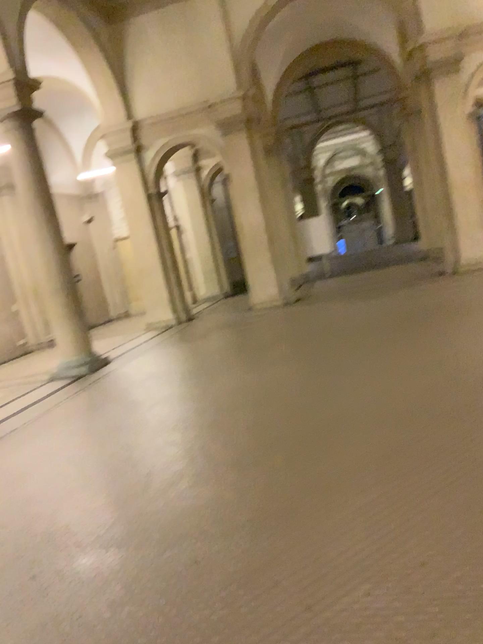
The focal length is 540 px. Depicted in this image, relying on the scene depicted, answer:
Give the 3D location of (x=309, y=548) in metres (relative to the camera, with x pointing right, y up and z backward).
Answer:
(0.33, -1.11, -2.55)

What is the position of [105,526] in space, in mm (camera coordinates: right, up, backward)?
(-811, -1270, -3225)

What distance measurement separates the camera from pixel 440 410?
394 cm

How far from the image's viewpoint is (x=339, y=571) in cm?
233

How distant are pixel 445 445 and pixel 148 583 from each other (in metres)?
1.96

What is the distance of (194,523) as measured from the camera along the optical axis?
119 inches

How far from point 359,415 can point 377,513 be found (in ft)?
4.88

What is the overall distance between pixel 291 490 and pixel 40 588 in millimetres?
1440

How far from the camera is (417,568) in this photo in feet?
7.36

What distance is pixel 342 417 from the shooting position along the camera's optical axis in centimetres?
421

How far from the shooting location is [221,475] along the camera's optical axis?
361 cm

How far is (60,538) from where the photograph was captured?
3195mm

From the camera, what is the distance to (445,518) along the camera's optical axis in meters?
2.58

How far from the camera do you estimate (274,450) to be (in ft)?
12.6

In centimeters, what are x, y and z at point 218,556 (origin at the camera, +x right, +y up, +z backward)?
(-11, -119, -264)
